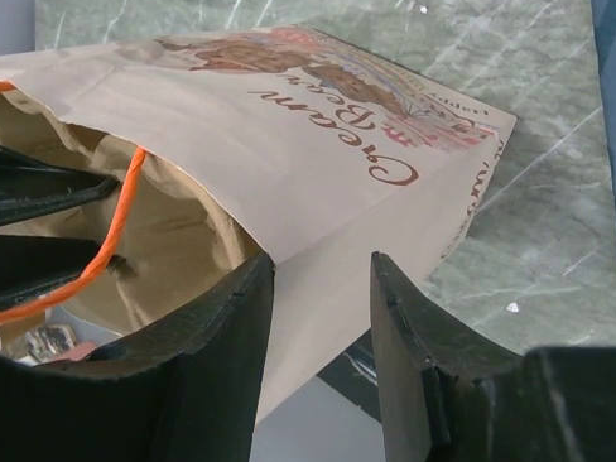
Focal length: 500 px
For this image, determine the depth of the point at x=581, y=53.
roughly 30.9 centimeters
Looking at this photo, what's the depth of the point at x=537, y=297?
roughly 38.2 centimeters
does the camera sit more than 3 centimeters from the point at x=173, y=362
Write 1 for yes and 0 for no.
1
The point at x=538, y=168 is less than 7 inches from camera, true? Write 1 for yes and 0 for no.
0
